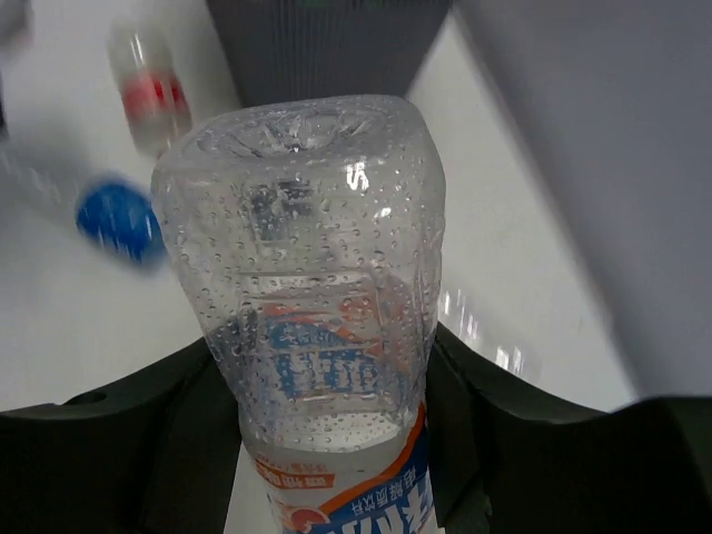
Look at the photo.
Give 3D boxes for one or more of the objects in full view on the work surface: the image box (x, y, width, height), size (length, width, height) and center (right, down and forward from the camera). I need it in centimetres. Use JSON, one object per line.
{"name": "bottle with red label", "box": [108, 23, 83, 134], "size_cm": [19.2, 6.6, 5.6], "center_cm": [-23.1, -21.1, 47.4]}

